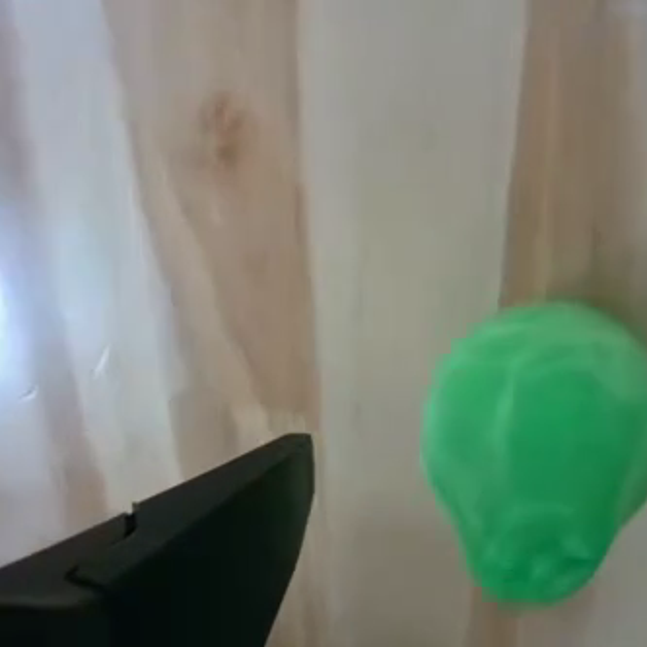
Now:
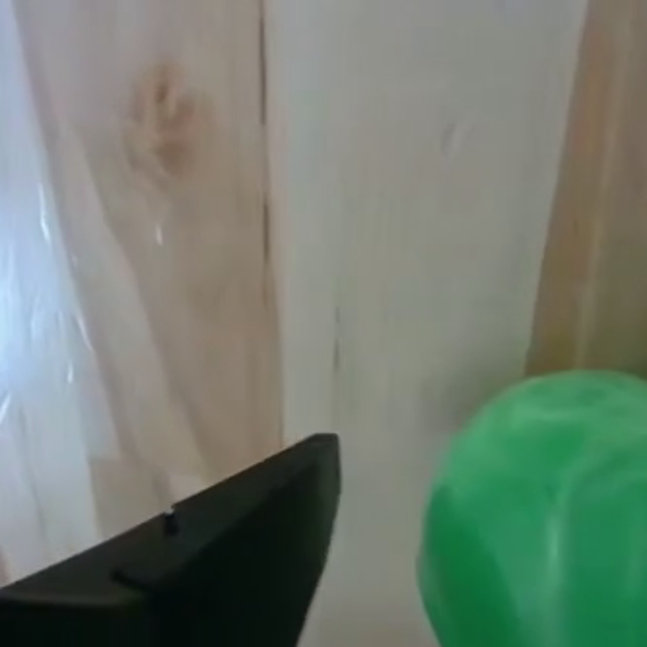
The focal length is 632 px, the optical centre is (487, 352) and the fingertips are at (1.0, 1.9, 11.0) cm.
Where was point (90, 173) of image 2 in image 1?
[167, 174]
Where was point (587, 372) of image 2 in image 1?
[543, 304]
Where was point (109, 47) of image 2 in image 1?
[180, 79]
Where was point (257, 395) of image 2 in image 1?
[297, 340]
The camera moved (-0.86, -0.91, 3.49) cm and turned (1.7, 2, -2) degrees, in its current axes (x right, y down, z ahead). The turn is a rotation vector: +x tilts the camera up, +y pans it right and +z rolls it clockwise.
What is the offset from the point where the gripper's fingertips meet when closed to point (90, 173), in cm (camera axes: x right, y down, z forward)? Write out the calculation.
In image 1: (167, 174)
Lens distortion: small
Corrected for the turn = (167, 174) rotated by (-1.7, -2, 2) degrees = (148, 180)
Shift in x = 148 - 90 = 58 px
Pixels from centre = 148 - 487 = -339 px
Depth = (focal length · move right - pixels from centre · move ahead) / shift = (632 · (-0.86) - (-339) · 3.49) / 58 = (-543.52 - (-1183.11)) / 58 = 639.59 / 58 = 11.0 cm
Right of the camera = (x - centre x) · depth / focal length = (90 - 487) · 11.0 / 632 = -6.9 cm
Down from the camera = (y - centre y) · depth / focal length = (173 - 352) · 11.0 / 632 = -3.1 cm
Offset = (right, down, depth) - fingertips = (-6.9, -3.1, 11.0) - (1.0, 1.9, 11.0) = (-7.9, -5.0, 0.0) cm
Between the fingers? no
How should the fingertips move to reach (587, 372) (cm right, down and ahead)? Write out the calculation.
In image 1: (543, 304)
Lens distortion: small
Corrected for the turn = (543, 304) rotated by (-1.7, -2, 2) degrees = (522, 325)
Shift in x = 522 - 587 = -65 px
Pixels from centre = 522 - 487 = 35 px
Depth = (focal length · move right - pixels from centre · move ahead) / shift = (632 · (-0.86) - 35 · 3.49) / (-65) = (-543.52 - 122.15) / (-65) = -665.67 / (-65) = 10.2 cm
Right of the camera = (x - centre x) · depth / focal length = (587 - 487) · 10.2 / 632 = 1.6 cm
Down from the camera = (y - centre y) · depth / focal length = (372 - 352) · 10.2 / 632 = 0.3 cm
Offset = (right, down, depth) - fingertips = (1.6, 0.3, 10.2) - (1.0, 1.9, 11.0) = (0.6, -1.6, -0.8) cm
Between the fingers? maybe
